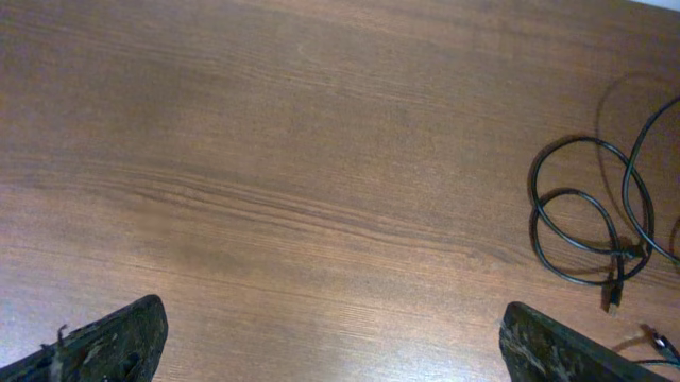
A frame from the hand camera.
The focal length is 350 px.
Compute the depth of the table @ 267,160 in camera coordinates. -> 39.4 cm
What's the depth of the surface at 548,271 in this frame? -> 39.9 cm
Are the camera and the surface at 277,285 separated by more than 20 cm? Answer yes or no. -> Yes
